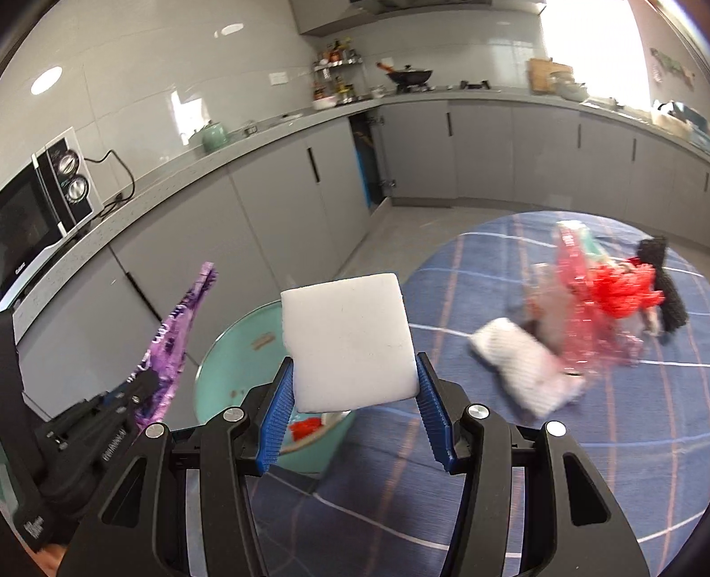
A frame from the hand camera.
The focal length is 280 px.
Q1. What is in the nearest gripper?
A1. A white, squarish block

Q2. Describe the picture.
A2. A gripper holds up an object in a kitchen with grey cabinets, a green bin and a table with a blue checked cloth, while a second gripper at the left holds something purple.

Q3. Depth-wise, the white foam block at (x=349, y=341) or the blue checked cloth at (x=573, y=420): which comes first?
A3. white foam block

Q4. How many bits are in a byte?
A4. Eight bits

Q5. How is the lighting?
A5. The kitchen is brightly lit, with a glaring window at the upper right.

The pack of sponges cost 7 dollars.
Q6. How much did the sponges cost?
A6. The pack of sponges cost 7 dollars.

Q7. Length of the straight line joining the pink bag at (x=580, y=302) and the blue checked cloth at (x=573, y=420) in centimeters? A rough figure will do. Digits only.
A7. 10

Q8. Range to the pink bag at (x=580, y=302) in centimeters? A rough figure will do. Digits only.
A8. 16

